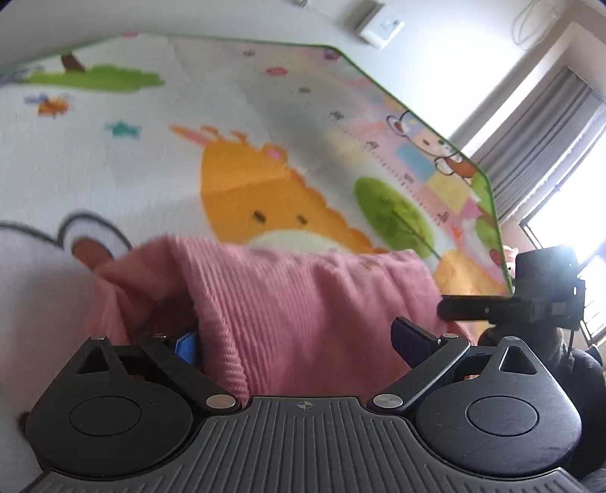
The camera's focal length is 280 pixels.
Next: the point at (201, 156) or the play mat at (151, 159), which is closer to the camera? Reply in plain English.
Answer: In this photo, of the point at (201, 156) and the play mat at (151, 159), the one closer to the camera is the play mat at (151, 159).
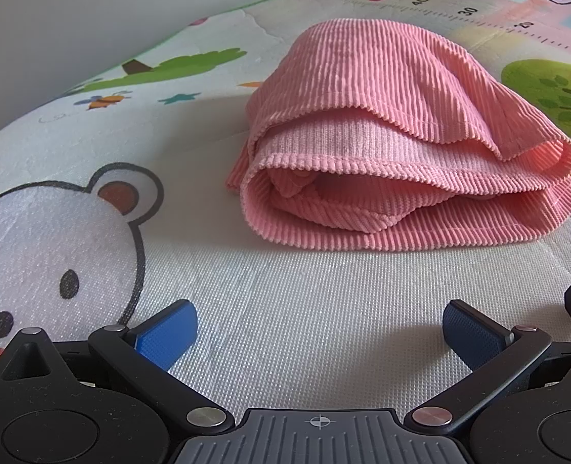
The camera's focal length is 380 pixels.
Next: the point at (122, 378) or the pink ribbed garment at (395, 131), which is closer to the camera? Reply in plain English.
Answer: In this photo, of the point at (122, 378) and the pink ribbed garment at (395, 131), the one closer to the camera is the point at (122, 378).
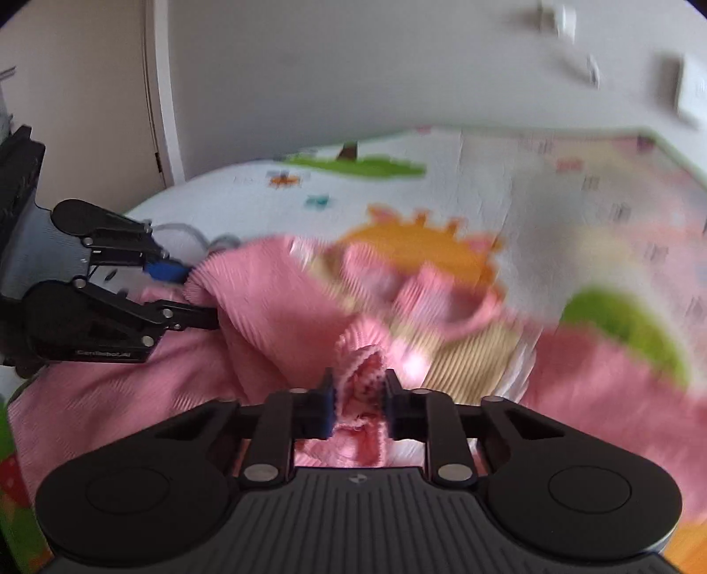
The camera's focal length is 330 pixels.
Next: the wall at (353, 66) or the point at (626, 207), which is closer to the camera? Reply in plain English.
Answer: In this photo, of the wall at (353, 66) and the point at (626, 207), the one closer to the camera is the point at (626, 207).
